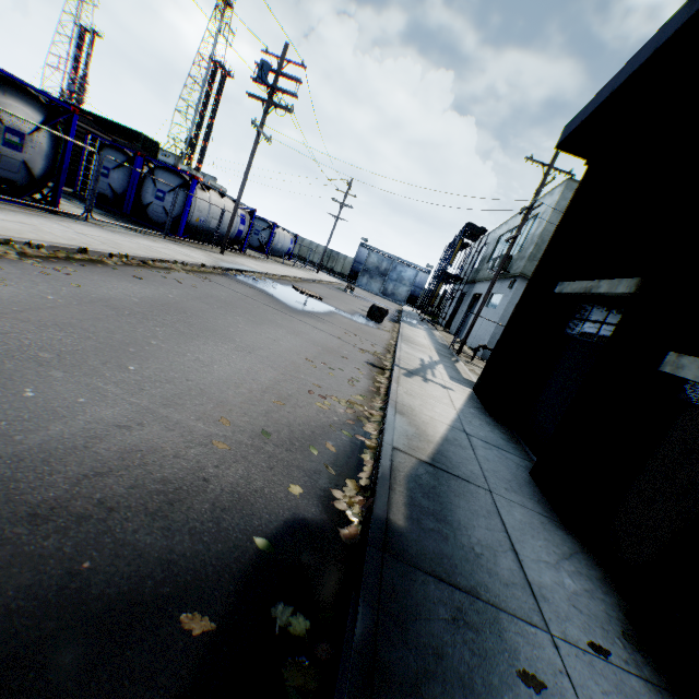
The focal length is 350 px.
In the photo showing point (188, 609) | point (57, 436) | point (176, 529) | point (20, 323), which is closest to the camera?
point (188, 609)

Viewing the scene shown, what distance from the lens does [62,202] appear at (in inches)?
521

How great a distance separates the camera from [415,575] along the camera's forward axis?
8.53ft

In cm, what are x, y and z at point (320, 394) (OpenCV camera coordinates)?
(-47, 74, 573)

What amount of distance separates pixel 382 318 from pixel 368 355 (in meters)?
8.82

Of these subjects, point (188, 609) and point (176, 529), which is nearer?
point (188, 609)

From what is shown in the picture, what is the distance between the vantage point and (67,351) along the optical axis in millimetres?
3990

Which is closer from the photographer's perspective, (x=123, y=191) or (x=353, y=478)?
(x=353, y=478)

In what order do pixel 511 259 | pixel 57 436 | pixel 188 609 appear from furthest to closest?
1. pixel 511 259
2. pixel 57 436
3. pixel 188 609

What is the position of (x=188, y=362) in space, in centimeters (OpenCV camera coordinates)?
(-229, 18, 497)

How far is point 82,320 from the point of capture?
4887 millimetres

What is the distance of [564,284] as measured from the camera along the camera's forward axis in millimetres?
7156

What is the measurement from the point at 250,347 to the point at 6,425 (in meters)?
4.07

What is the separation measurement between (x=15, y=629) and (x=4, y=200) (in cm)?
1204

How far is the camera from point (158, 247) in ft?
40.1

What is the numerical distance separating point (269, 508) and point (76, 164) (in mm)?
24611

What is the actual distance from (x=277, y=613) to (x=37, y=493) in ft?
5.66

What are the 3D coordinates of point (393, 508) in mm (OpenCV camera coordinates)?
(414, 1488, 3273)

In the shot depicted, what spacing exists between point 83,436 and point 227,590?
70.1 inches

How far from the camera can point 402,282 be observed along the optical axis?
53375 millimetres

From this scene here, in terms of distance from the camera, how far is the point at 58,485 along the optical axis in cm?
237

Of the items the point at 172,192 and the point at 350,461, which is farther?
the point at 172,192

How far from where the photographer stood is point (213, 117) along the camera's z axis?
64.8m
